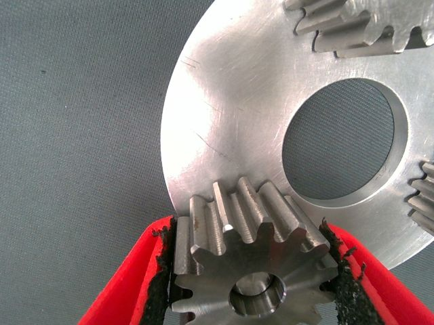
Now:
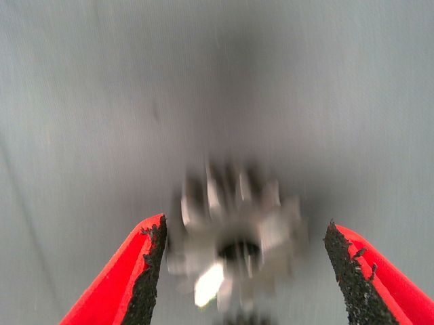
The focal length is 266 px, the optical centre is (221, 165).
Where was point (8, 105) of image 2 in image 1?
out of view
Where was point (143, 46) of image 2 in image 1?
out of view
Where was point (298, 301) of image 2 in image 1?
out of view
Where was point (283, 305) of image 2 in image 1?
out of view
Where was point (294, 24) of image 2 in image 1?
out of view
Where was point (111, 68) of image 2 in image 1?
out of view
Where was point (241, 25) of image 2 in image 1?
out of view
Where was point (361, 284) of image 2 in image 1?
on the gripper
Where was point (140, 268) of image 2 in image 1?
on the gripper
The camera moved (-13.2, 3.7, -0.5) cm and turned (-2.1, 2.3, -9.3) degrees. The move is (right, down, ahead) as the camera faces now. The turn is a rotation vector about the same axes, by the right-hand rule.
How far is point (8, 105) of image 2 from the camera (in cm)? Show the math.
Match in image 1: out of view, so can't triangulate
Depth ≈ 9.3 cm
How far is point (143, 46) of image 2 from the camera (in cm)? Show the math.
Match in image 1: out of view, so can't triangulate
Depth ≈ 9.1 cm
